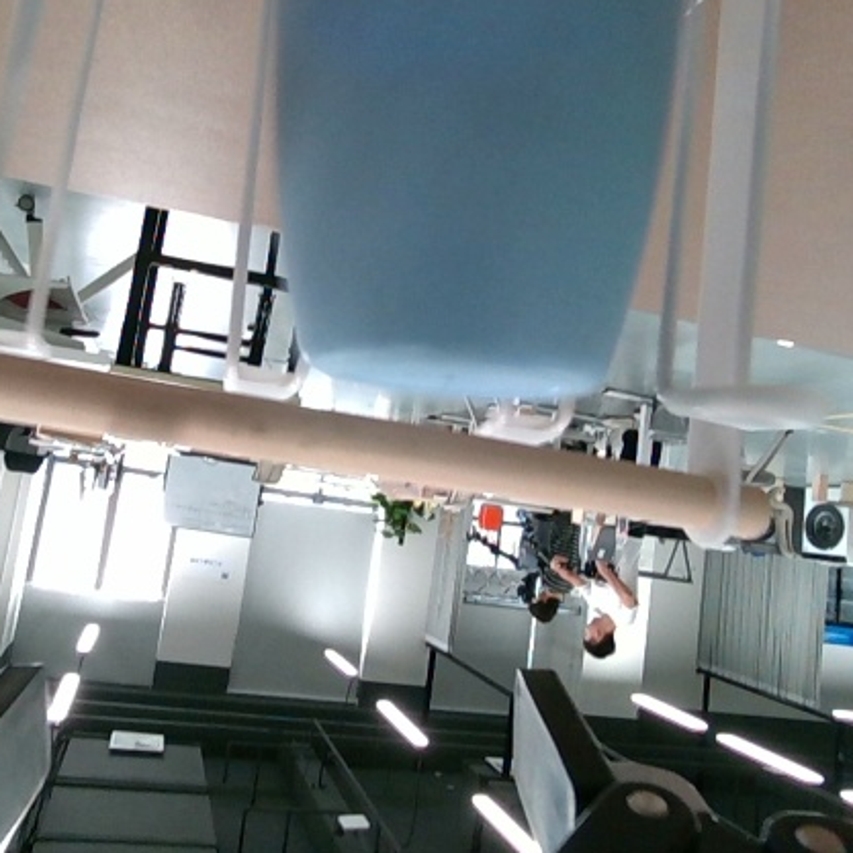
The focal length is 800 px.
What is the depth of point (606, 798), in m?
0.106
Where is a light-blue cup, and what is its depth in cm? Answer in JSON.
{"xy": [477, 35], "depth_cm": 13.0}
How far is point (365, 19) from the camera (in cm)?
13.4
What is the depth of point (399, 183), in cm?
13.5
